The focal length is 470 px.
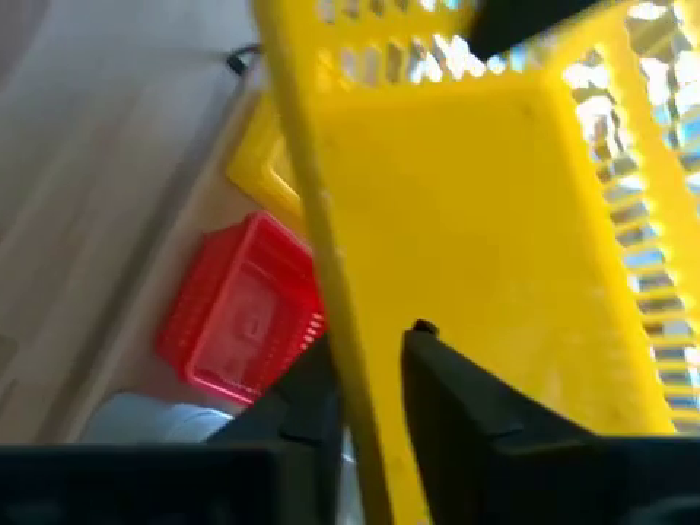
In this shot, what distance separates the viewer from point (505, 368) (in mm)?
182

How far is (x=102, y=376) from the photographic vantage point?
1.096ft

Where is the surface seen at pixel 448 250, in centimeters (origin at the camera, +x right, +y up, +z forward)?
(3.8, 0.5, 18.8)

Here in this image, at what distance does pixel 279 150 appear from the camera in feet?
1.292

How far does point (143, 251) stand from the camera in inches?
13.95

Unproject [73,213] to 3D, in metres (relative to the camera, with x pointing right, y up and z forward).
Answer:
(-0.187, 0.033, 0.310)

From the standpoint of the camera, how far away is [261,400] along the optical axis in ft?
0.227

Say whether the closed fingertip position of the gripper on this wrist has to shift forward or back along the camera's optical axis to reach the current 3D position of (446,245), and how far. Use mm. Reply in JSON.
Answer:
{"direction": "forward", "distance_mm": 79}

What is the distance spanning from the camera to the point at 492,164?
0.200 metres

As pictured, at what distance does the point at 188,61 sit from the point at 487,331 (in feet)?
1.069

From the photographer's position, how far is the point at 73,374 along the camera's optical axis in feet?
1.041

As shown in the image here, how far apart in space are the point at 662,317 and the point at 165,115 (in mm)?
346

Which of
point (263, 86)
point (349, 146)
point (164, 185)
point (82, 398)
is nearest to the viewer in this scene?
point (349, 146)

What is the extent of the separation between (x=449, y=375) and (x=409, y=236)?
0.110 meters

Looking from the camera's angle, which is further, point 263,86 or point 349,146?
point 263,86

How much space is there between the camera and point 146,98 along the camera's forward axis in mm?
347

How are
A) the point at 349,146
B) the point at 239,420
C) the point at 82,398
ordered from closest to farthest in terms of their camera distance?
the point at 239,420 → the point at 349,146 → the point at 82,398

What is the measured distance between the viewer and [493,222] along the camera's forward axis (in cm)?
19.5

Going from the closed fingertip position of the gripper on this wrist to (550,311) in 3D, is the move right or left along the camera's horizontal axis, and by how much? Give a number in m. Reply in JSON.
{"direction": "right", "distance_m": 0.075}

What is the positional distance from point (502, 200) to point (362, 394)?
13.8 centimetres

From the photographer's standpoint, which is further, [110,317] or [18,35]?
[110,317]

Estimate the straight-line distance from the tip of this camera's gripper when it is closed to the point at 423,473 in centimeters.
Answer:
3.1

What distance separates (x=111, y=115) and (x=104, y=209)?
0.066 meters

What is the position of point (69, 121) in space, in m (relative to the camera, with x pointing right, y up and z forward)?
(-0.186, 0.093, 0.304)

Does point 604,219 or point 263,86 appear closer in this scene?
point 604,219

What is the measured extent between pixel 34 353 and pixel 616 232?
1.113 feet

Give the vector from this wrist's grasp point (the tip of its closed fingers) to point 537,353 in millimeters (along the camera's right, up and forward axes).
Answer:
(68, -17, 79)
